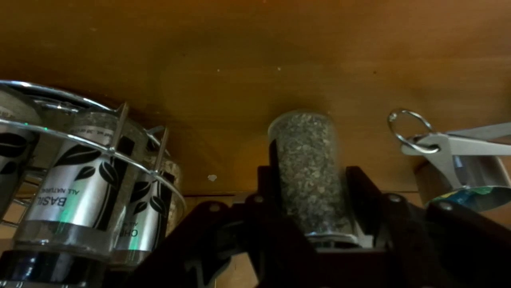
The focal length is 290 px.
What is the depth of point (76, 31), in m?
0.144
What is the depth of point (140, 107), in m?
0.191
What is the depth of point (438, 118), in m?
0.191
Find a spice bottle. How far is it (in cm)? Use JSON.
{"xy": [304, 146], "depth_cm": 16.5}
